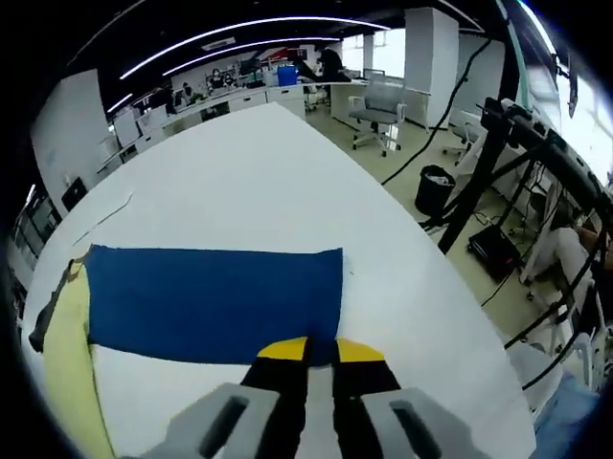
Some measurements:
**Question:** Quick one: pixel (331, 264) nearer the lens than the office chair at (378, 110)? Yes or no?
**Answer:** yes

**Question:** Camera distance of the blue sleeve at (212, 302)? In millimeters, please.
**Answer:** Roughly 134 mm from the viewpoint.

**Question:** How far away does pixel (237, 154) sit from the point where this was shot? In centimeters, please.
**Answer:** 33.4 cm.

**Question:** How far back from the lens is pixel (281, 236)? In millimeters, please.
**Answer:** Close to 185 mm.

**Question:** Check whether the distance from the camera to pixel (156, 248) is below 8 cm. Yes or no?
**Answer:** no

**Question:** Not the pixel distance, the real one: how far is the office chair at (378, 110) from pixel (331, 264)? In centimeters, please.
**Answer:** They're about 245.4 cm apart.

